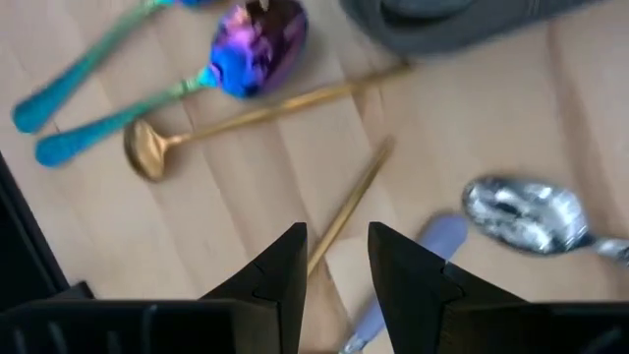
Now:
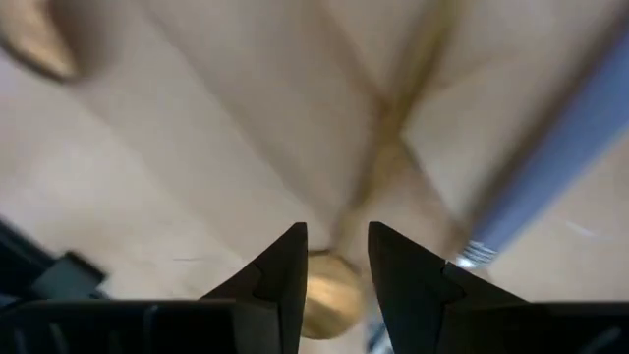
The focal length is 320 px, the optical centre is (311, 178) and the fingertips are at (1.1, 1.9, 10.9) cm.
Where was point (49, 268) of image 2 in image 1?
[62, 291]
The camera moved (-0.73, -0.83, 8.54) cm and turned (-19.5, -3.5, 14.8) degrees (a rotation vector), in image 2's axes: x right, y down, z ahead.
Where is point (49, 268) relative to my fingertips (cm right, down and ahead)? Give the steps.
In image 1: (62, 291)
Lens distortion: small
With the camera's turn undone = (62, 291) rotated by (19.5, 3.5, -14.8) degrees = (130, 226)
Disparity in x = 130 - 49 = 81 px
Pixels from centre = 130 - 311 = -181 px
Depth = (focal length * move right - pixels from centre * move ahead) / disparity = (320 * (-0.73) - (-181) * 8.54) / 81 = (-233.6 - (-1545.74)) / 81 = 1312.14 / 81 = 16.2 cm
Right of the camera ≈ -13.4 cm
Down from the camera ≈ 4.7 cm
Offset = (right, down, depth) - fingertips = (-13.4, 4.7, 16.2) - (1.1, 1.9, 10.9) = (-14.5, 2.8, 5.3) cm
Would closing now pinch that exact spot? no
